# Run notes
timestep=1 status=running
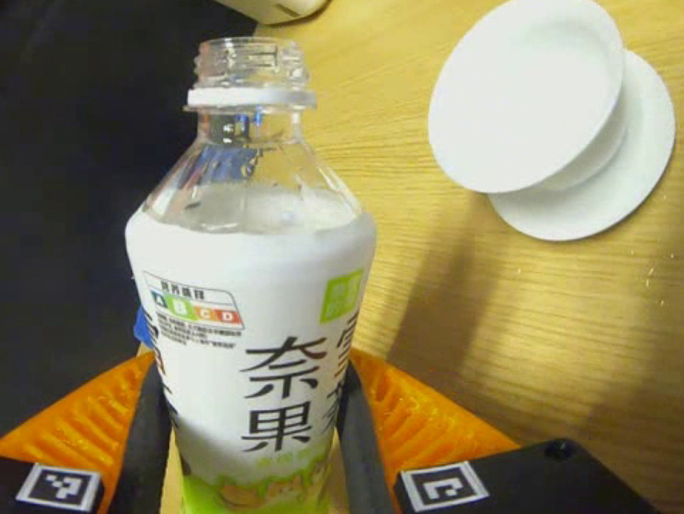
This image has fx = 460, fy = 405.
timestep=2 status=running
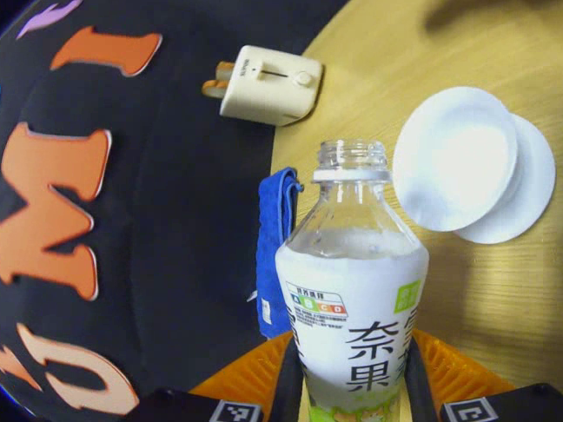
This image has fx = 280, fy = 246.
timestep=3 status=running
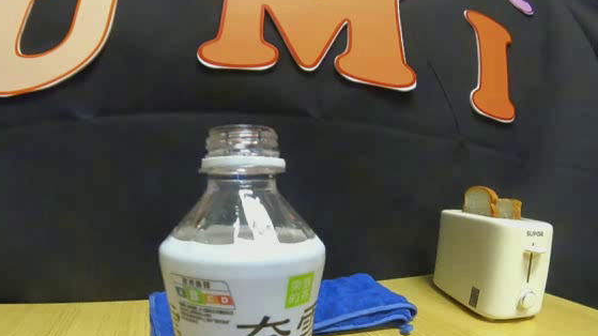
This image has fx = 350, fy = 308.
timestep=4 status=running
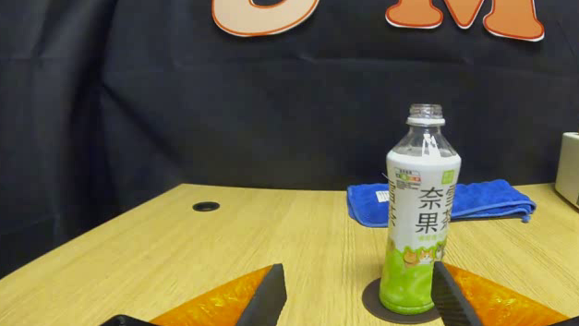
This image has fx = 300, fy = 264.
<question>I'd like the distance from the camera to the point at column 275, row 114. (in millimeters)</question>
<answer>638</answer>
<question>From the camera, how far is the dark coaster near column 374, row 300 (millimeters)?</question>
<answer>273</answer>
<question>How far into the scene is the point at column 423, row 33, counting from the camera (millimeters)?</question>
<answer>505</answer>
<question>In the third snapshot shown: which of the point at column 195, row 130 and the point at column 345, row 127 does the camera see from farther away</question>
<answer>point at column 345, row 127</answer>
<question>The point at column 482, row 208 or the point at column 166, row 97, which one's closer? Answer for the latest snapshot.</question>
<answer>point at column 482, row 208</answer>
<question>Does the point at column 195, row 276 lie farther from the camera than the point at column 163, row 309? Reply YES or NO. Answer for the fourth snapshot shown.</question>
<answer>YES</answer>
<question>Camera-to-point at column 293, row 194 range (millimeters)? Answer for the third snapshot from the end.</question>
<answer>448</answer>
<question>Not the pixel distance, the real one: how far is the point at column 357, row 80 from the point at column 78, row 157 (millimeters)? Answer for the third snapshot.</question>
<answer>461</answer>
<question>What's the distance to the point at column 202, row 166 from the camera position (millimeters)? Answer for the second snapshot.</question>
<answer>581</answer>
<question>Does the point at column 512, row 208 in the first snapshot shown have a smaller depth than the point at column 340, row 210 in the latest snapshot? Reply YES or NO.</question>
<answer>YES</answer>
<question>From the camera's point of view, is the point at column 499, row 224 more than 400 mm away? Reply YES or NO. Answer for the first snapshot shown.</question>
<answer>NO</answer>
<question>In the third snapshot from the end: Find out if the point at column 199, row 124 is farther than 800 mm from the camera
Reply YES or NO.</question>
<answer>NO</answer>
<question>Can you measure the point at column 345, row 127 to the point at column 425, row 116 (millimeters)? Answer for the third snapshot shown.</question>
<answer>175</answer>
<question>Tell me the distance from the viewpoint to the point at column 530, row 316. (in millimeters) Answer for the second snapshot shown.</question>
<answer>106</answer>
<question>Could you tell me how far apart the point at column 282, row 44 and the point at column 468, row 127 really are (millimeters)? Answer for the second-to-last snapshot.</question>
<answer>404</answer>
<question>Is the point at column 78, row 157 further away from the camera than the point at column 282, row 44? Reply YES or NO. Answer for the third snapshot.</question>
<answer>NO</answer>
